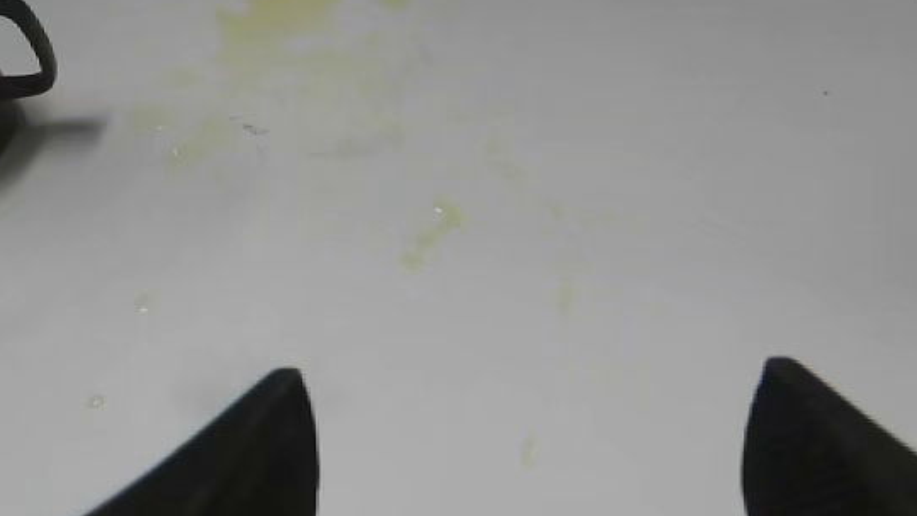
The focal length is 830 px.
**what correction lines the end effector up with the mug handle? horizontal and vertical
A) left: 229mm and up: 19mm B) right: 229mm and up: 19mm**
A

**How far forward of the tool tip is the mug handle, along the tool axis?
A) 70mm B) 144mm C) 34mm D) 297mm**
D

